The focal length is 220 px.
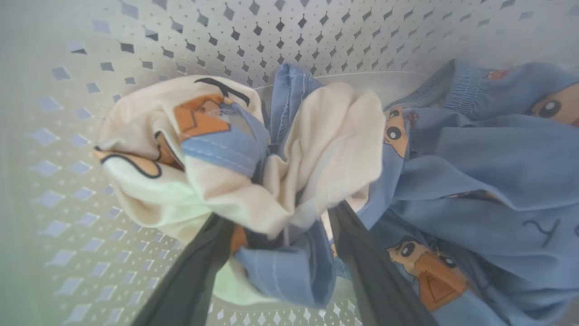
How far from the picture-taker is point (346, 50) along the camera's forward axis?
0.120m

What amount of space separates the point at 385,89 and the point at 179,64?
13.4 cm

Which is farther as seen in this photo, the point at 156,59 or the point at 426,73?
the point at 426,73

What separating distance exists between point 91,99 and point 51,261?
0.069 m

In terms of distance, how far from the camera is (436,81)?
15.3cm

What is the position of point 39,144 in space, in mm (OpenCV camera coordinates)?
(-95, -5, 81)

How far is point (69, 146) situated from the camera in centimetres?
9.1

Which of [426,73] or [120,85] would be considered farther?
[426,73]

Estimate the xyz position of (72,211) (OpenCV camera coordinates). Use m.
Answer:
(-0.096, 0.024, 0.096)

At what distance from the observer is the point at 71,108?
86mm

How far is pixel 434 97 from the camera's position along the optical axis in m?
0.155

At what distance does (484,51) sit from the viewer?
12.2cm

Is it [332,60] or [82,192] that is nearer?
[82,192]

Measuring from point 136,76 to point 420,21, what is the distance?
134 millimetres

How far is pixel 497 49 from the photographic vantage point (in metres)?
0.118

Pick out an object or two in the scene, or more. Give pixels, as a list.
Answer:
- cream garment (317, 150)

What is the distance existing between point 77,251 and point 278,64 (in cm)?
13.2

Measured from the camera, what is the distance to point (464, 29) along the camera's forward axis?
0.362 ft
